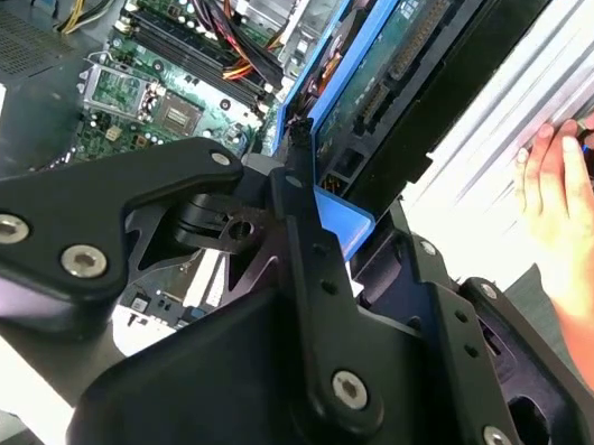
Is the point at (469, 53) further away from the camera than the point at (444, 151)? No.
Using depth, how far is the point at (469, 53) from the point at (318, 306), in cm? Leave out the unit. 7.2
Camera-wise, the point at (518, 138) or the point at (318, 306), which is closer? point at (318, 306)
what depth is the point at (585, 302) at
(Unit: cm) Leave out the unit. 50.0
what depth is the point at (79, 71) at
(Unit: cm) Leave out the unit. 41.4
